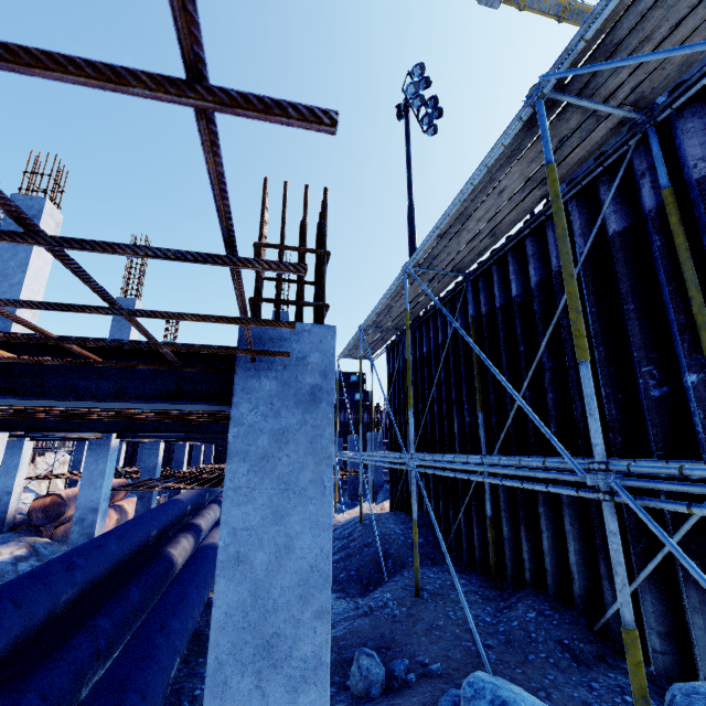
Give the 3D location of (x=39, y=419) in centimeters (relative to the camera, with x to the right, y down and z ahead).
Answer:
(-543, 116, 611)

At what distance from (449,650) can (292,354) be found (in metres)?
4.66

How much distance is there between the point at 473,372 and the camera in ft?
25.1

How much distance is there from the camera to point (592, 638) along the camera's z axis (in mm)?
4348

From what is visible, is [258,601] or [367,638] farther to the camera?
[367,638]

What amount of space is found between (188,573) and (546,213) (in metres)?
8.36

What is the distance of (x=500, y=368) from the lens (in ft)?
22.9

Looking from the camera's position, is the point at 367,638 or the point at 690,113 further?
the point at 367,638

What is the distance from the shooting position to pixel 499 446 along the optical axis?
21.6 feet

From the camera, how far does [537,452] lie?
5711 millimetres

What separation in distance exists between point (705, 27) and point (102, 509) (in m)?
14.7

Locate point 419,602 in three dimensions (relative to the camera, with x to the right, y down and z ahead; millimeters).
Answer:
(1094, 4098, 5789)

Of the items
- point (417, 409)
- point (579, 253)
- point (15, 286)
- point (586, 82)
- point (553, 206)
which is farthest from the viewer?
point (417, 409)

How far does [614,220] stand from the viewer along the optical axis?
4613mm

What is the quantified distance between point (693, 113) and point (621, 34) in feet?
4.25

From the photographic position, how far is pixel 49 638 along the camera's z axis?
4418mm

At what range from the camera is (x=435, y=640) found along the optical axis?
4730 mm

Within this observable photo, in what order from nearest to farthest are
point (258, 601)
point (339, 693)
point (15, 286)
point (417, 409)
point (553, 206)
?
point (258, 601), point (553, 206), point (339, 693), point (15, 286), point (417, 409)

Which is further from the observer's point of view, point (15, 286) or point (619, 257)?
point (15, 286)

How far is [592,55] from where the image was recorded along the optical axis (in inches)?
139

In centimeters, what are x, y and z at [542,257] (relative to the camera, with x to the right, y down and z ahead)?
(322, -162, 601)

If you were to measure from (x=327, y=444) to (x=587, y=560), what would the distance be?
4.88 meters

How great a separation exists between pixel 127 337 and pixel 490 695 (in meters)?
12.4
